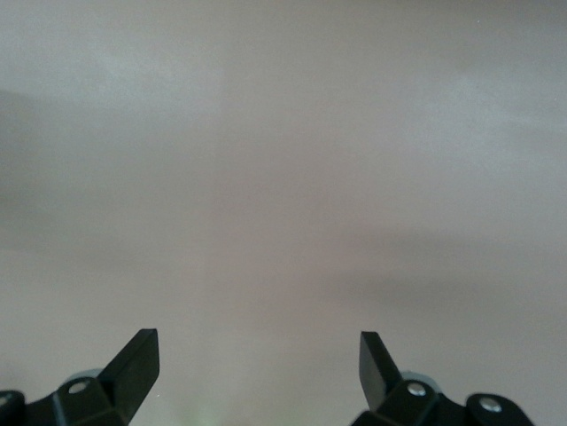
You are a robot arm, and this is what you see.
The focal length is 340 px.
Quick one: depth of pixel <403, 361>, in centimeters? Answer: 60.8 cm.
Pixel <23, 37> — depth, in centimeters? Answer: 50.2 cm.
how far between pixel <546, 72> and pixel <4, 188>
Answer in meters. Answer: 0.864 m.
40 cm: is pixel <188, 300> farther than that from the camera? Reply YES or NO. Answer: YES.
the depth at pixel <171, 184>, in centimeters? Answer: 54.5 cm.
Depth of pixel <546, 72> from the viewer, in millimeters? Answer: 516 mm.
